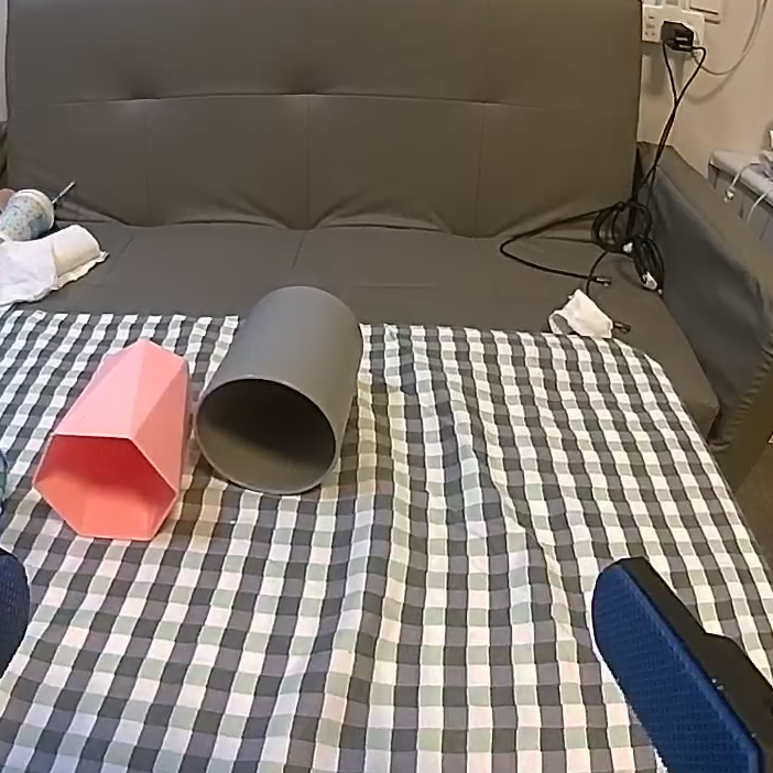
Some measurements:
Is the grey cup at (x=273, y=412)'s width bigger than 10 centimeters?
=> No.
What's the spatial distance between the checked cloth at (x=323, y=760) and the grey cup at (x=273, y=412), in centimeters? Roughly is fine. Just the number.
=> 20
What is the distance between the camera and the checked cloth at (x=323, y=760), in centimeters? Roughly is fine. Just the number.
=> 22
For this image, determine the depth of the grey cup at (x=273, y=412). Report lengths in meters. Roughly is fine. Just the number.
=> 0.38
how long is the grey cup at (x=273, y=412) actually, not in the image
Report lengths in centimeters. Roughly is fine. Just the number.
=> 11
